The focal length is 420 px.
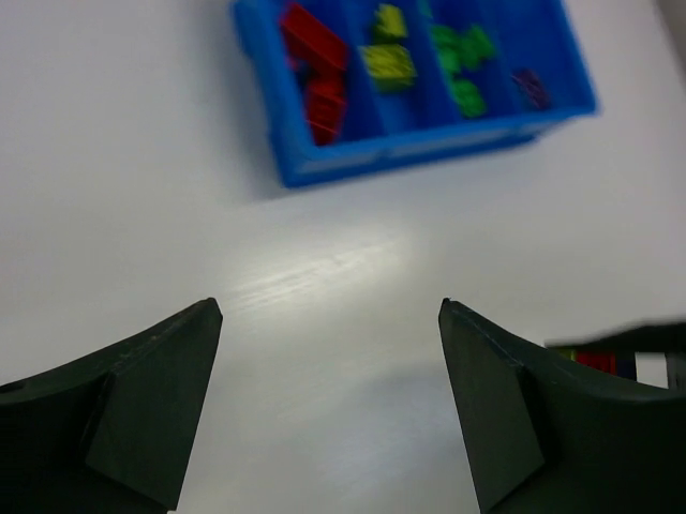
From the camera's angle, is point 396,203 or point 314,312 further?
point 396,203

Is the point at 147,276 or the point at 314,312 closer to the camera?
the point at 147,276

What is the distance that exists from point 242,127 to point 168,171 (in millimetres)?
78

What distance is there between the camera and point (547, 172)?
505 mm

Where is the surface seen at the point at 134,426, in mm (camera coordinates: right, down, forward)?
(-47, 37, 91)

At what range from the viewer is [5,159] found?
315 millimetres

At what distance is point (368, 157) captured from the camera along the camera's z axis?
0.352m

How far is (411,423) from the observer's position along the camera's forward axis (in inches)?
15.30

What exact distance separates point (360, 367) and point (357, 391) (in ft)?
0.068

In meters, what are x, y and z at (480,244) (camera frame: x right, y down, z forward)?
(0.144, -0.014, 0.452)

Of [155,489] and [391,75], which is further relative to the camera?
[391,75]

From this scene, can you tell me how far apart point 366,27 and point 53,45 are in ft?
0.950

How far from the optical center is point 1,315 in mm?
297

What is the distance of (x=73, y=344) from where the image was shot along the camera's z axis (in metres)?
0.309

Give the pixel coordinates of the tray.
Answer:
(407,150)

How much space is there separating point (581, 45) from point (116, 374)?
0.688m

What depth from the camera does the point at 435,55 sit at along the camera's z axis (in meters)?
0.420

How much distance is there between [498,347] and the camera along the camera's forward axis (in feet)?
0.317
